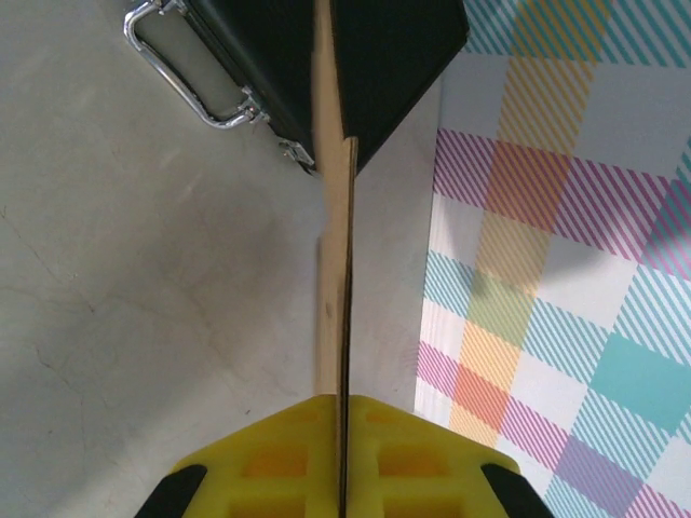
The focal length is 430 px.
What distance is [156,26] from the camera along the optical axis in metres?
0.288

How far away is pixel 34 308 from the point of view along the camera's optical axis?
0.311 metres

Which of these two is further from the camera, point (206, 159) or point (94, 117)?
point (206, 159)

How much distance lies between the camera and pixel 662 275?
0.403 meters

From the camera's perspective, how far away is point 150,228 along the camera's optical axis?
34.4 centimetres

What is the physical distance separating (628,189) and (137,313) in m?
0.465

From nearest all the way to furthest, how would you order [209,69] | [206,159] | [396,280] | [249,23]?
1. [249,23]
2. [209,69]
3. [206,159]
4. [396,280]

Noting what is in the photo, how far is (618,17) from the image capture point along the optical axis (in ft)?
1.176

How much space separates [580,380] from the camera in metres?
0.513

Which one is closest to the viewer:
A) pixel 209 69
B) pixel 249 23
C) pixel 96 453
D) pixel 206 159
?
pixel 249 23

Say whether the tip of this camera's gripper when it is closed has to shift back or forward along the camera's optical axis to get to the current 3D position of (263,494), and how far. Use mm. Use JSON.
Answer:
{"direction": "back", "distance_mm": 36}

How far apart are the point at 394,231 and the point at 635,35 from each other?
0.310 metres

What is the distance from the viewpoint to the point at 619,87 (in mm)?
375

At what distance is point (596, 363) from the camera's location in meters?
0.488

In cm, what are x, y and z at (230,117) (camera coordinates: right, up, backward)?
(-8.9, 11.8, -34.7)

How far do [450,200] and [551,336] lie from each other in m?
0.213

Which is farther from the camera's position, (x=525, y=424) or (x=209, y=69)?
(x=525, y=424)

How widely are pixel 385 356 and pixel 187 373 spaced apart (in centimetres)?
33.4

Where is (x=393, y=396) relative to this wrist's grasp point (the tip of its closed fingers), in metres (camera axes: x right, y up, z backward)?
(0.094, -0.203, -0.647)

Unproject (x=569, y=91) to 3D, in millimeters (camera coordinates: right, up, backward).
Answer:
(223, 164, -407)

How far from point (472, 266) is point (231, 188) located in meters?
0.349

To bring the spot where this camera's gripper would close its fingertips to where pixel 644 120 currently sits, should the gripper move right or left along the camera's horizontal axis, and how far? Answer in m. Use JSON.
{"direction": "right", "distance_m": 0.268}

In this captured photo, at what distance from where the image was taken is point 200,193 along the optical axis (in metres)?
0.361

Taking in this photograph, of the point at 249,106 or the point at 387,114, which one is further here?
the point at 387,114

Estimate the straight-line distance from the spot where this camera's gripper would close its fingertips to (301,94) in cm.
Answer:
27.2

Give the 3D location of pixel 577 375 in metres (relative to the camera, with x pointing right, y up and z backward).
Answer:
(0.290, -0.140, -0.513)

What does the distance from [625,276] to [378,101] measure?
1.011 ft
